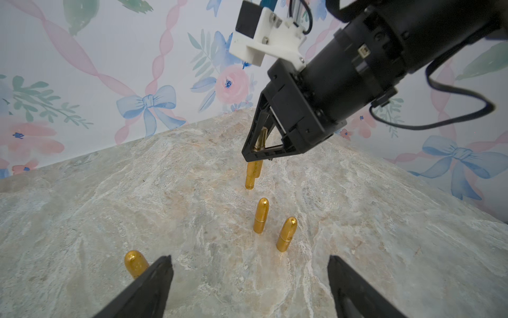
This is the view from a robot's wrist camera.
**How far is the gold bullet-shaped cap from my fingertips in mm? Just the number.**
171

